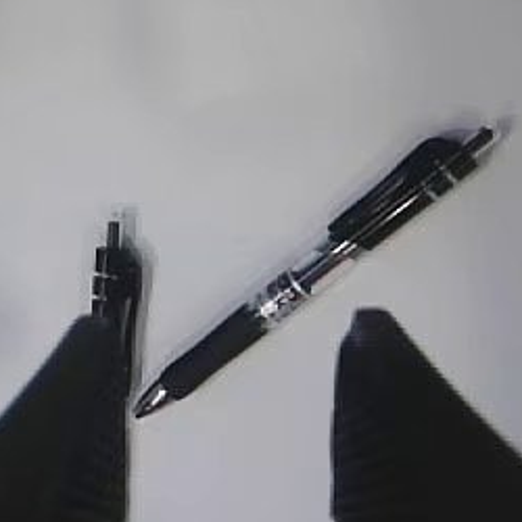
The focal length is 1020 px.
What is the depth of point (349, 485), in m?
0.108
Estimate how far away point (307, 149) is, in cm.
32.4
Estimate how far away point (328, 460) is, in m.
0.325
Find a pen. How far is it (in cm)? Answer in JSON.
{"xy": [443, 161], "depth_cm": 30.3}
